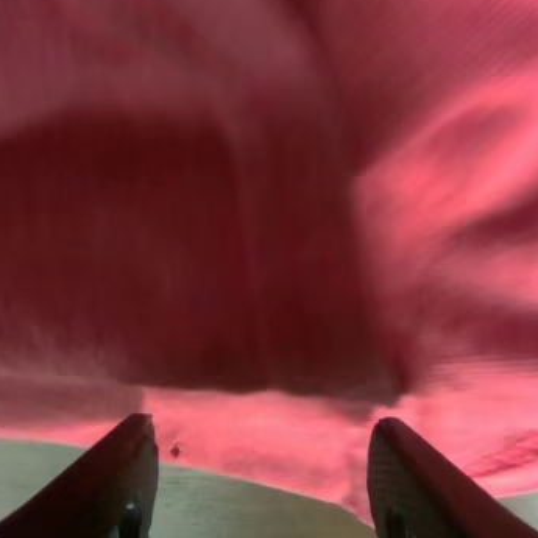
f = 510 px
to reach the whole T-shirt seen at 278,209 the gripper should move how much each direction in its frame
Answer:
Estimate: 0 centimetres to the right, 5 centimetres up and 0 centimetres back.
